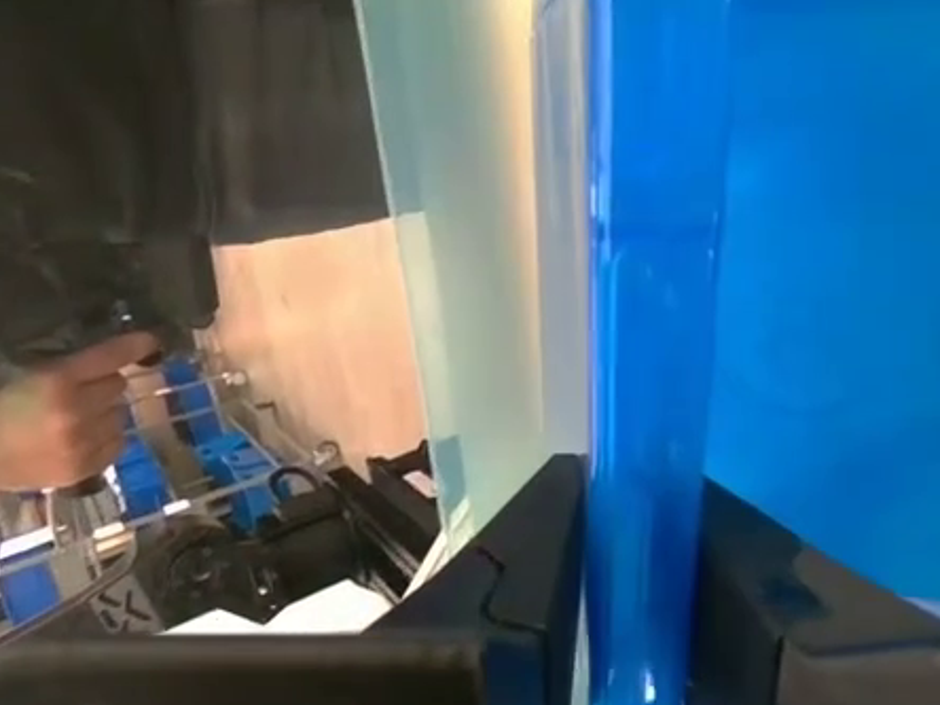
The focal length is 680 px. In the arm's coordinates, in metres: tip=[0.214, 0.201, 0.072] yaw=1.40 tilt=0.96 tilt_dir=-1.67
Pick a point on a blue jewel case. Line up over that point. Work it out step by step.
Blue jewel case: at (894, 310)
Spot straight below the gripper: (891, 371)
Offset right in the picture ≈ -0.003 m
Offset up in the picture ≈ 0.013 m
Picture right, in the arm's axes = (cos(yaw), sin(yaw)) = (cos(1.40), sin(1.40)) = (0.170, 0.985)
Picture up, in the arm's axes = (-sin(yaw), cos(yaw)) = (-0.985, 0.170)
Move = offset right * picture right + offset up * picture up = -0.003 * (0.170, 0.985) + 0.013 * (-0.985, 0.170) = (-0.013, -0.001) m
Target = tip + move = (0.214, 0.201) + (-0.013, -0.001) = (0.201, 0.200) m
Distance to move = sqrt((-0.013)^2 + (-0.001)^2) = 0.013 m
Lined up already (within 0.02 m)? 0.013 < 0.02, so yes
